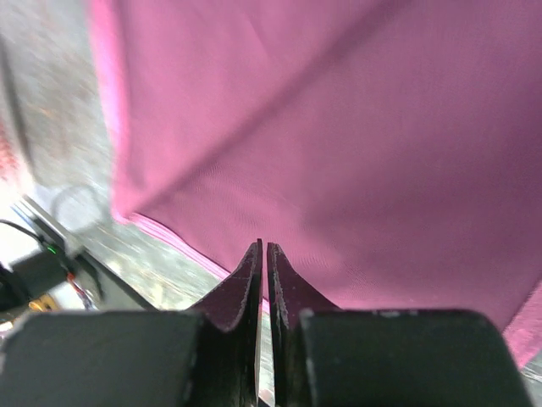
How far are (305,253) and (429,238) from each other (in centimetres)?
6.3

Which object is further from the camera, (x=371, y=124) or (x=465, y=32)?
(x=371, y=124)

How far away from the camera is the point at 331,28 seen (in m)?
0.112

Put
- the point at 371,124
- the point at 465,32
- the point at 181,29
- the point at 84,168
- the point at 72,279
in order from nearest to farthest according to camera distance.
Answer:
the point at 465,32
the point at 371,124
the point at 181,29
the point at 84,168
the point at 72,279

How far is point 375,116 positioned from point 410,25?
2.9 centimetres

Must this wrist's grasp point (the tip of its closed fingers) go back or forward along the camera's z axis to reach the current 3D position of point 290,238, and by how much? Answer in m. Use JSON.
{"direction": "forward", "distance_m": 0.021}

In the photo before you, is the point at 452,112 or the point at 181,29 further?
the point at 181,29

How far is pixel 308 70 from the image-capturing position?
12.4 centimetres

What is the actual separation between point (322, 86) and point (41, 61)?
26.3cm

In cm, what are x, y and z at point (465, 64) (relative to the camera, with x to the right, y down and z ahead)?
(5.6, -4.0, 9.3)

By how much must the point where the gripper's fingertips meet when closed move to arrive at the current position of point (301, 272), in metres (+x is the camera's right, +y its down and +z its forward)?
(0.019, 0.015, 0.027)

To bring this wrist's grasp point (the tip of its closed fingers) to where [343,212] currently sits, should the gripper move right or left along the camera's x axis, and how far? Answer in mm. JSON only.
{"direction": "right", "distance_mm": 34}

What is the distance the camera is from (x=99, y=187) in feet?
1.002

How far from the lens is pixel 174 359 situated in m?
0.031

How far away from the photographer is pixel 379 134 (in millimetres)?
117

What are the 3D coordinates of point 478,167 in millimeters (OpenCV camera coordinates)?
(65, -11, 102)

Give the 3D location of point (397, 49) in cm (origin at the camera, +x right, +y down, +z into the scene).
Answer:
(4.0, -4.8, 10.2)

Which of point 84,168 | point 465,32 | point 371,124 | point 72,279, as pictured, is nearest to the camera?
point 465,32

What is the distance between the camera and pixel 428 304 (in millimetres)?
134

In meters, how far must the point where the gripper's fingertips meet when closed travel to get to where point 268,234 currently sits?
0.031

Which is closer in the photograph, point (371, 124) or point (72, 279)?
point (371, 124)

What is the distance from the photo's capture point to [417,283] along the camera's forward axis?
0.134 meters

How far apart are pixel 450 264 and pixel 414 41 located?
78 mm

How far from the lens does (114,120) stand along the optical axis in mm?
229

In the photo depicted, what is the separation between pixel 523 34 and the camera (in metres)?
0.083

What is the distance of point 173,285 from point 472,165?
255 millimetres

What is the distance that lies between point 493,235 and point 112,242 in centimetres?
34.2
